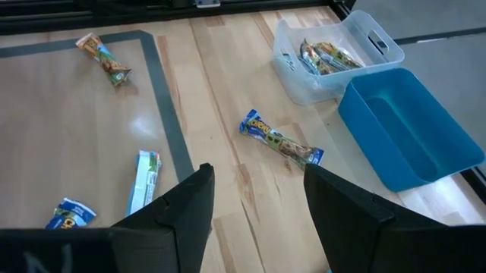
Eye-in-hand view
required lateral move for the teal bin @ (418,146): right
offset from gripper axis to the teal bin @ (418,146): right 28.9 centimetres and down 10.8 centimetres
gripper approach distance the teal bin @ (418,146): 28.8 centimetres
